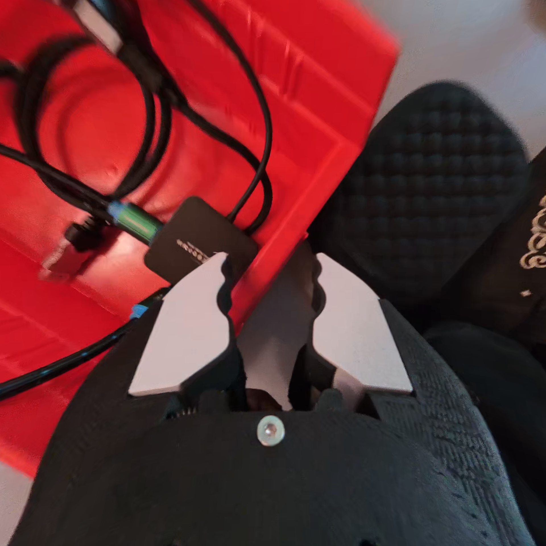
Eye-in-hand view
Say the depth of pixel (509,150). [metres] The camera sees pixel (509,150) at a depth of 0.182 m.
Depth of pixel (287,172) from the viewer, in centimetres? Pixel (287,172) sits 18.4 cm from the camera.
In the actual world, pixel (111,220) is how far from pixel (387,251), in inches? A string stretched from pixel (111,220) to pixel (387,251) would measure 8.0 in.
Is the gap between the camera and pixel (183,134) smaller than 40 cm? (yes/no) Yes
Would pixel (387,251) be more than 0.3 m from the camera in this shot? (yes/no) No
